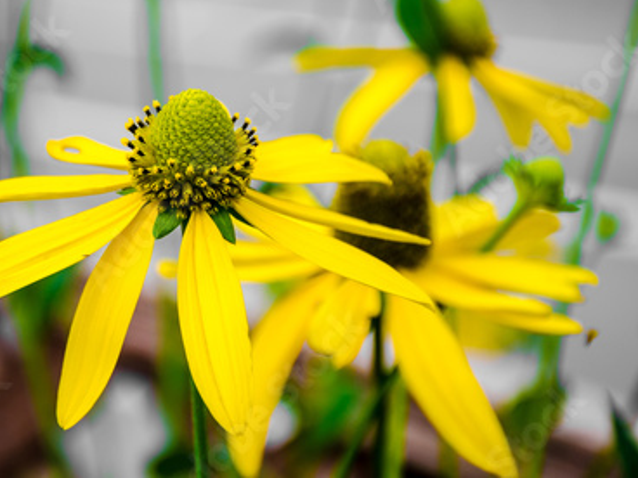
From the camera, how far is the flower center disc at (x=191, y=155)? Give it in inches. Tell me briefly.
Estimated at 7.8 inches.
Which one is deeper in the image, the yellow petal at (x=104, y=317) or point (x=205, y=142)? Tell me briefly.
Probably point (x=205, y=142).
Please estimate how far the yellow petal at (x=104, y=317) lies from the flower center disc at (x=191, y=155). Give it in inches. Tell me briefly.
My estimate is 1.5 inches.
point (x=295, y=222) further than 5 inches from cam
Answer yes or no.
yes
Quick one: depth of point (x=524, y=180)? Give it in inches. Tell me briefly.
Roughly 8.3 inches from the viewpoint.
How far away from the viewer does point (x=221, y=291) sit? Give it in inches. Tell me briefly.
6.8 inches or so.
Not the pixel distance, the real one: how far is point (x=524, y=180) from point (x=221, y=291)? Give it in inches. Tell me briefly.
About 2.6 inches apart.
